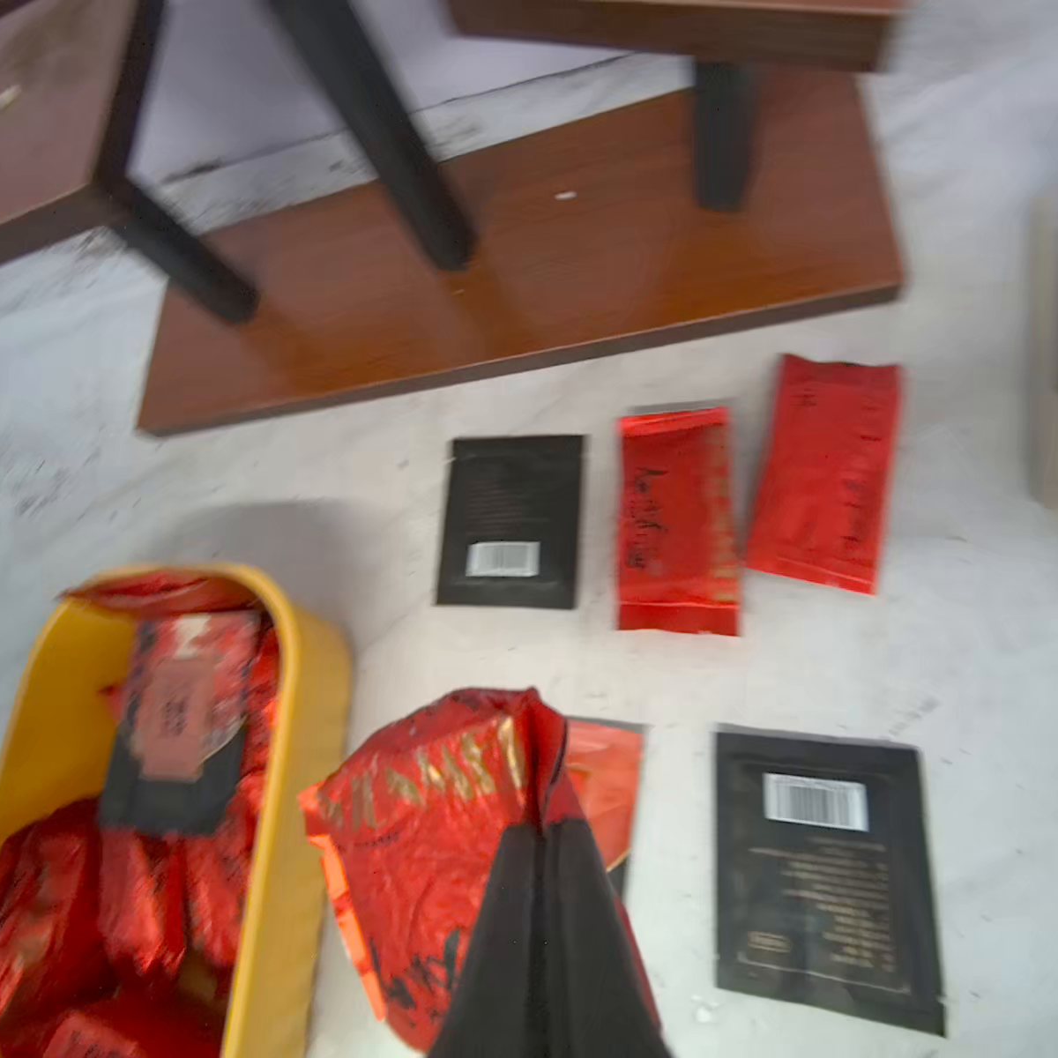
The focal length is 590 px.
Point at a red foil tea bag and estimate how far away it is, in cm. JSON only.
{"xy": [676, 494], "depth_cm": 27.6}
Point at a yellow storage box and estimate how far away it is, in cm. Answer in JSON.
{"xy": [53, 762], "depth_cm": 30.2}
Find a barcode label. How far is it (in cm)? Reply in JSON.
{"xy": [823, 802], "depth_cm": 23.9}
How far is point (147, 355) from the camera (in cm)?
44.8
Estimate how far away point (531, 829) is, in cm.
9.0
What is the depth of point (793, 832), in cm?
23.9
